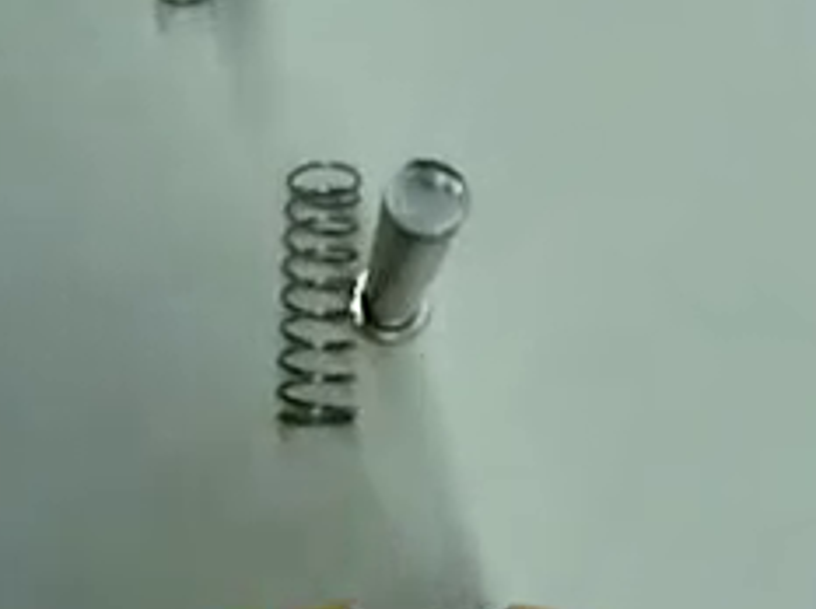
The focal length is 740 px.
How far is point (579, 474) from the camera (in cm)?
14.7
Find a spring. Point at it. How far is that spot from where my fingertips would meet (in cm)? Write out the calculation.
Where the fingertips would meet: pixel (456, 600), depth: about 12.5 cm
Spring: pixel (323, 215), depth: about 15.6 cm
Ahead = object depth - fingertip depth = 15.6 - 12.5 = 3.1 cm
Right of the fingertips: about -2.8 cm
Down from the fingertips: about -7.2 cm
Distance = sqrt(ahead^2 + right^2 + down^2) = sqrt(3.1^2 + (-2.8)^2 + (-7.2)^2) = 8.3 cm
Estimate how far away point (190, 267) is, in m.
0.148
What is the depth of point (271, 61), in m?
0.167
